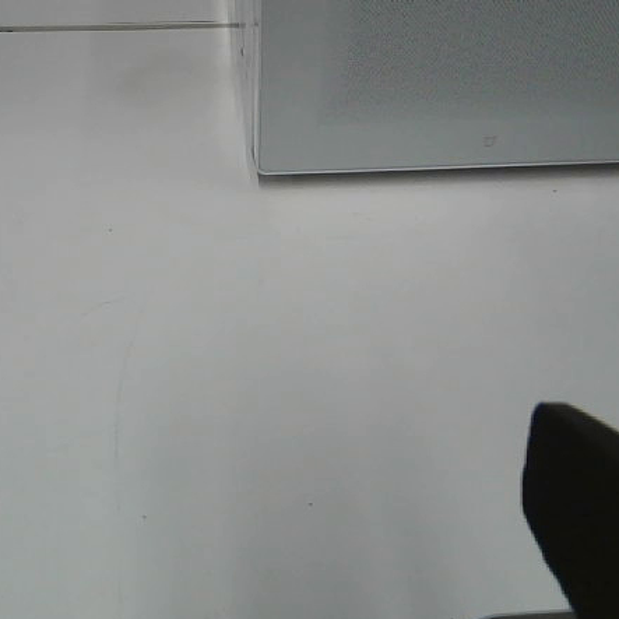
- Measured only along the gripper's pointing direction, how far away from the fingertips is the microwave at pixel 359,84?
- 408 millimeters
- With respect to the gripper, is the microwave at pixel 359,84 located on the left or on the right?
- Right
